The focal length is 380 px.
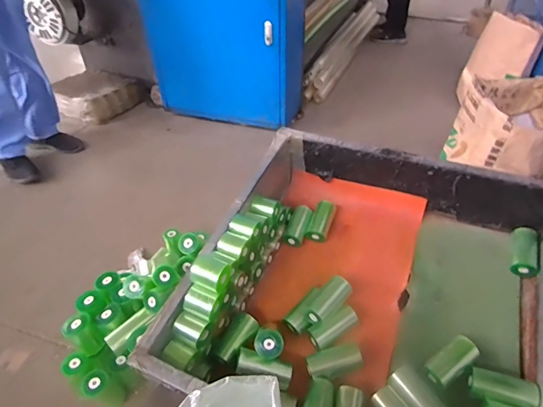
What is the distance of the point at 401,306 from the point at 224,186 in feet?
2.899

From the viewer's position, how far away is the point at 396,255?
1073mm

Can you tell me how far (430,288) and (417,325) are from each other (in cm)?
11.9

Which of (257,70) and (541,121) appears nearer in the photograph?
(541,121)

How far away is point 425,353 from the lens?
34.11 inches

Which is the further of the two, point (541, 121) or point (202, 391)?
point (541, 121)

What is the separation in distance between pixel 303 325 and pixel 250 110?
3.545 feet

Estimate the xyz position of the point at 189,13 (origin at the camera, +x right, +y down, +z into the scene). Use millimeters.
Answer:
(-340, -784, 1573)

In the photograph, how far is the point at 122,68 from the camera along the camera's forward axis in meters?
2.119

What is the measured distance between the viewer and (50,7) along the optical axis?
1.700 meters

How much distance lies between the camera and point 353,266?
1.075 meters

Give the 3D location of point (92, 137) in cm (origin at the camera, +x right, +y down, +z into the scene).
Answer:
(-83.4, -30.7, 177.9)

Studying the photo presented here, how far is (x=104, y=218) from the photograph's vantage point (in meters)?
1.448

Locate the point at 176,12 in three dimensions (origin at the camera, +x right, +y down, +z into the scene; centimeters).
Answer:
(-39.7, -79.7, 158.5)

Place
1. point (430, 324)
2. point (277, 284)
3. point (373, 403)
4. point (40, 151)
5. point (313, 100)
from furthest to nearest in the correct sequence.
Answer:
point (313, 100) > point (40, 151) > point (277, 284) > point (430, 324) > point (373, 403)

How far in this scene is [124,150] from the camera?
173.8 centimetres

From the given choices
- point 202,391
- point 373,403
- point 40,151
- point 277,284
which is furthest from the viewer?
point 40,151

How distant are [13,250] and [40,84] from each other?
0.740 m

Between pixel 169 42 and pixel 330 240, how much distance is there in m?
1.178

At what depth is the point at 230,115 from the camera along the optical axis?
177.0cm

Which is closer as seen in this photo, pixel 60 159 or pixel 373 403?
pixel 373 403

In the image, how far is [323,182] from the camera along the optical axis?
122.8 centimetres

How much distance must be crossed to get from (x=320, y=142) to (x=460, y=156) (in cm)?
42.7
